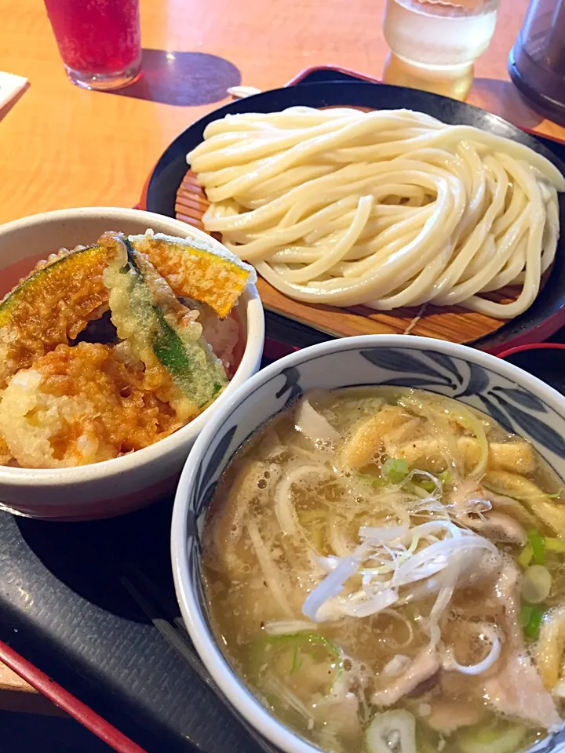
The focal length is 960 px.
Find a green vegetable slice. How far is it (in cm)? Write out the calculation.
Pixel: (160, 324)
Endpoints: (102, 236), (212, 399)
Span in the image = sqrt((212 - 102)**2 + (399 - 236)**2) = 197 px
Physical span ~ 8.1 cm
Distance = focal length * physical span / span in the image = 960 * 8.1 / 197 = 39.5 cm
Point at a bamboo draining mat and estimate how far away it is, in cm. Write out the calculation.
Pixel: (356, 314)
Endpoints: (175, 212), (469, 342)
Span in the image = sqrt((469 - 175)**2 + (342 - 212)**2) = 321 px
Physical span ~ 17.6 cm
Distance = focal length * physical span / span in the image = 960 * 17.6 / 321 = 52.6 cm
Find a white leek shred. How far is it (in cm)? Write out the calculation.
Pixel: (393, 570)
Endpoints: (304, 603), (486, 539)
Span in the image = sqrt((486 - 304)**2 + (603 - 539)**2) = 193 px
Physical span ~ 6.9 cm
Distance = focal length * physical span / span in the image = 960 * 6.9 / 193 = 34.3 cm
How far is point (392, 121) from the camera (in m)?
0.571
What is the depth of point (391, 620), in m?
0.348
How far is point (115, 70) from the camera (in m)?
0.683
